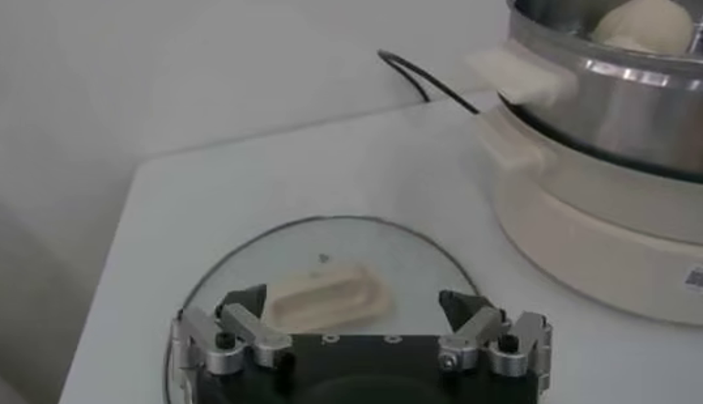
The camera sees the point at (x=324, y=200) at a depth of 52 cm.
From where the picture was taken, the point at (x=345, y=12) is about 58 cm away.
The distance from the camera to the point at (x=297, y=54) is 60 cm.
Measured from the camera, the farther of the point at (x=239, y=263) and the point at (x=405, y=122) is the point at (x=405, y=122).
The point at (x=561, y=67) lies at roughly 30 cm from the camera.
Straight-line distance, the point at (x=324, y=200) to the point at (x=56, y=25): 39 cm.
